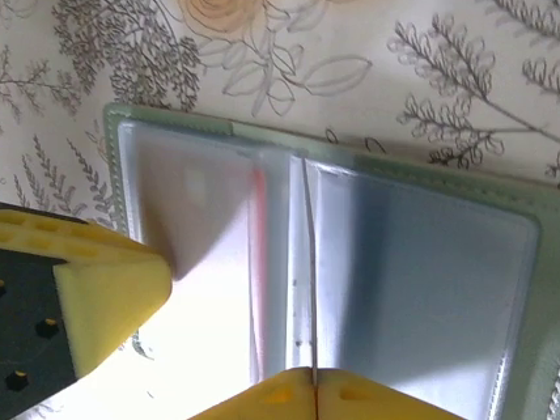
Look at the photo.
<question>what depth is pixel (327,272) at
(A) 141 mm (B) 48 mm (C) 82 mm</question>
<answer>(A) 141 mm</answer>
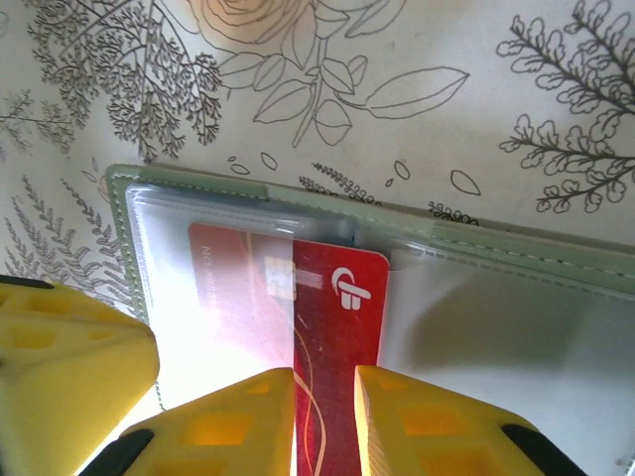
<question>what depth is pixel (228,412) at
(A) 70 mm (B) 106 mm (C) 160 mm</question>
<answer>(A) 70 mm</answer>
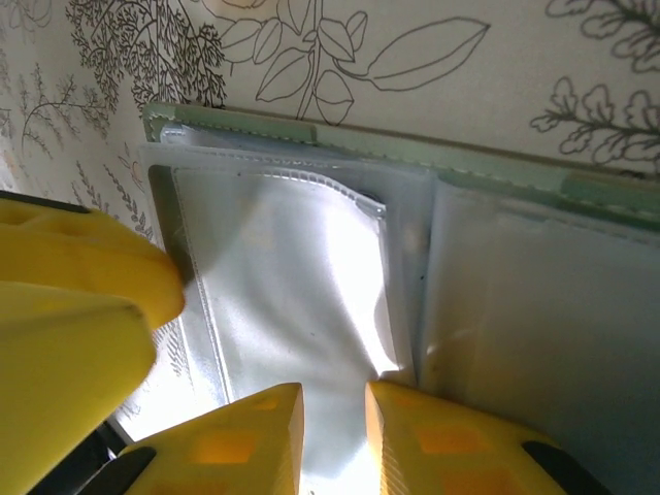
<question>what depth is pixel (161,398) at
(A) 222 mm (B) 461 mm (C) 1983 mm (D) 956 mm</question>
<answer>(A) 222 mm</answer>
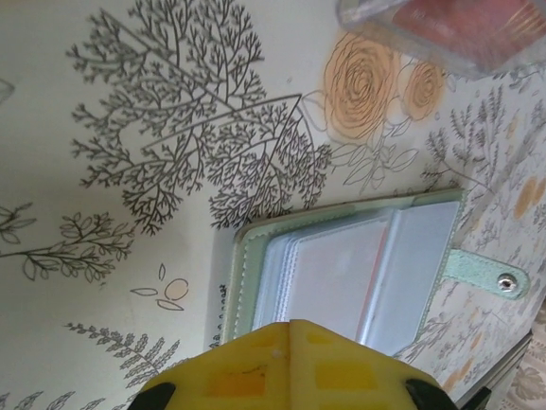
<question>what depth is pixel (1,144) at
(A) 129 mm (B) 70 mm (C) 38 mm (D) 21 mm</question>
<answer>(B) 70 mm</answer>
